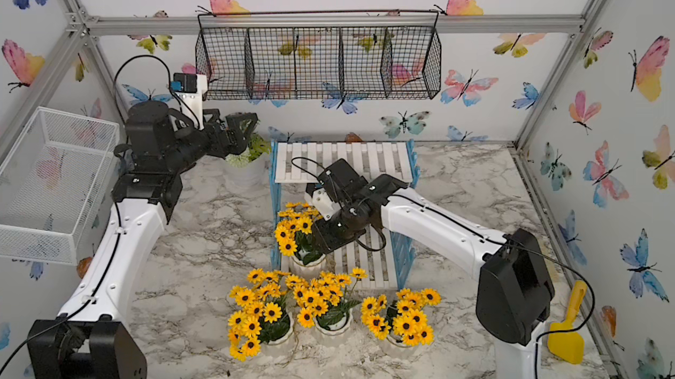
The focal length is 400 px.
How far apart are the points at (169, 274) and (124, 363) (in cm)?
55.3
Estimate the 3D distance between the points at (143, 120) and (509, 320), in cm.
55.3
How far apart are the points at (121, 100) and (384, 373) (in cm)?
97.0
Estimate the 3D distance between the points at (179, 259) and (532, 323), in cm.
76.6
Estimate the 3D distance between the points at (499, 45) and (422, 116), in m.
0.276
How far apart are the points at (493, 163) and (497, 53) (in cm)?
32.3
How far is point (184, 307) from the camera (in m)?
0.913
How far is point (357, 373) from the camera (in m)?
0.823
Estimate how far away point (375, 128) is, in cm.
123.7
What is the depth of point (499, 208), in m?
1.088
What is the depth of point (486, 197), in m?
1.108
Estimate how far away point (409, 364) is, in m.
0.833
